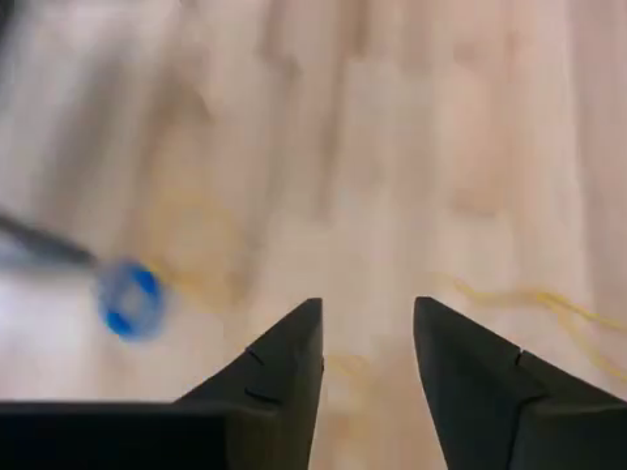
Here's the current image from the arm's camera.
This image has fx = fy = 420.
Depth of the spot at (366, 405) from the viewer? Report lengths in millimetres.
280
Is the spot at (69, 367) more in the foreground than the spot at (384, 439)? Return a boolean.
false
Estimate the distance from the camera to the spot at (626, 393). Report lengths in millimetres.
246
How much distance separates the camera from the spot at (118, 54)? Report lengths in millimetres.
454
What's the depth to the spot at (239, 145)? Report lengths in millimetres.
376
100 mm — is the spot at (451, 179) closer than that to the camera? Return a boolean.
false
